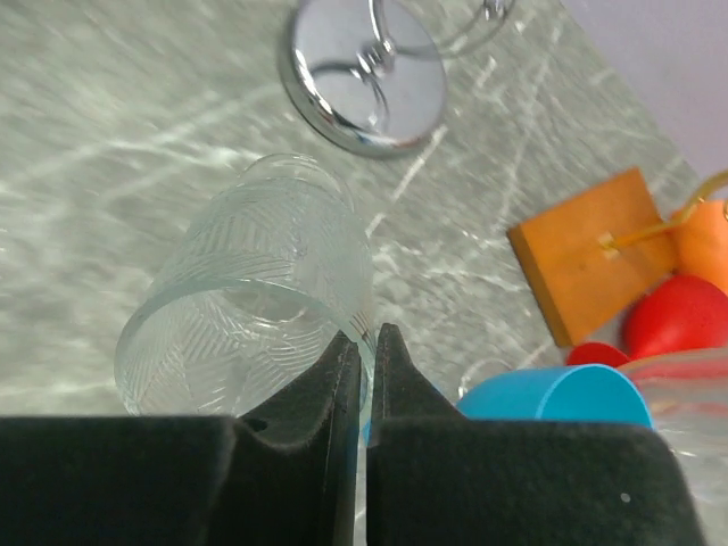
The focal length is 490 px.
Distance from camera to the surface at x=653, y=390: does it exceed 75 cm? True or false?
False
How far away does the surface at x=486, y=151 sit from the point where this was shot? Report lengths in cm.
45.8 cm
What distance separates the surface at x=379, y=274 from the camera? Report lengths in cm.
37.8 cm
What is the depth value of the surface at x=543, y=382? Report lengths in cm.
22.3 cm
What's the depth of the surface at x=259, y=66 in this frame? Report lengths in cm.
36.8 cm
